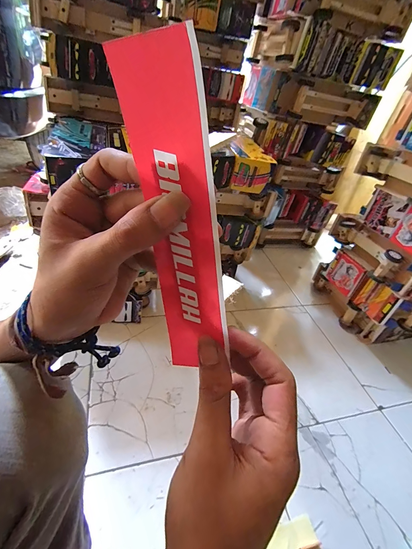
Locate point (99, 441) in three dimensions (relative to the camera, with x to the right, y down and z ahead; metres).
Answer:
(-0.242, 0.363, 0.647)

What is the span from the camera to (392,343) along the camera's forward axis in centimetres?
106.7

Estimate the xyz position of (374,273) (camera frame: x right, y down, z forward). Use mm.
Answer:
(524, -19, 876)

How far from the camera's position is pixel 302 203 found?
1.26m

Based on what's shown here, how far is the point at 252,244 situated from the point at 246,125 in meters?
0.63

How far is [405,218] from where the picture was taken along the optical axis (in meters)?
0.79

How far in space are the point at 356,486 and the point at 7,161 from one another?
8.119ft

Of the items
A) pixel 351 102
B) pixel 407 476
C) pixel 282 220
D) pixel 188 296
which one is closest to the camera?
pixel 188 296

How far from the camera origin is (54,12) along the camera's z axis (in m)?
0.60

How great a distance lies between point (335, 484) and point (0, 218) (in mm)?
1550

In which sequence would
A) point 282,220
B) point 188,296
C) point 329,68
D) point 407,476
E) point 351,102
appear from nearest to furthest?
point 188,296 < point 407,476 < point 329,68 < point 351,102 < point 282,220

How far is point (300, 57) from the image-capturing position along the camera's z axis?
79.3 centimetres

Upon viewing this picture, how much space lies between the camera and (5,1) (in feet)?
3.21

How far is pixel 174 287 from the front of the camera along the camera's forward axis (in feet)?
0.58

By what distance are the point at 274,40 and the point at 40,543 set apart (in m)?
1.39

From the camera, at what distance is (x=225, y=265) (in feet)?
3.50

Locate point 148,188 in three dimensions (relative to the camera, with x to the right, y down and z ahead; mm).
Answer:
(-31, -47, 135)

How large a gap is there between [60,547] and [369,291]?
0.96 meters

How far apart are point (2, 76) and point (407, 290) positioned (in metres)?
1.62

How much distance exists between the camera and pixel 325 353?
97.5 cm

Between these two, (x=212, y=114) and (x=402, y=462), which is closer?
(x=402, y=462)

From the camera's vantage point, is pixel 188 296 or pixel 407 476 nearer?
pixel 188 296

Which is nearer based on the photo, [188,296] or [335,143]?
[188,296]
